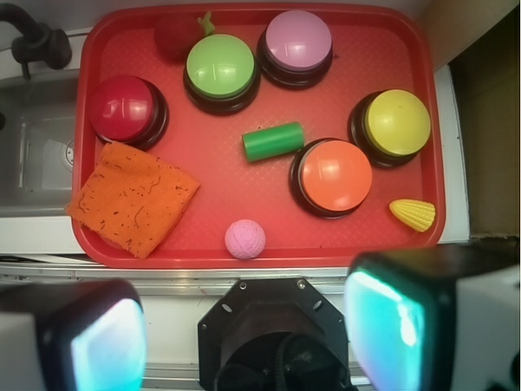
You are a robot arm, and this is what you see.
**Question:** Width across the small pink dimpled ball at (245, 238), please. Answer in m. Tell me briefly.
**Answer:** The small pink dimpled ball at (245, 238) measures 0.040 meters across.

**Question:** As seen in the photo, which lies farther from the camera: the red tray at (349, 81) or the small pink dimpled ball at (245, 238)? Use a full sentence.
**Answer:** When the red tray at (349, 81) and the small pink dimpled ball at (245, 238) are compared by camera distance, the farther is the red tray.

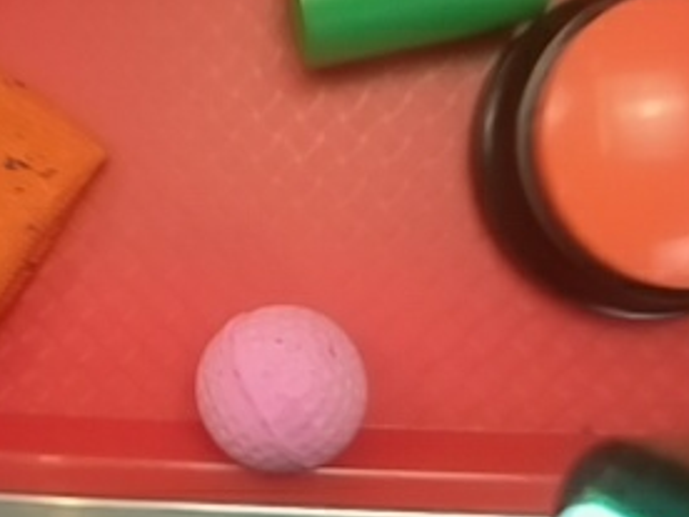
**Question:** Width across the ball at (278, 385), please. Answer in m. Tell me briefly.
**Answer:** The ball at (278, 385) measures 0.039 meters across.

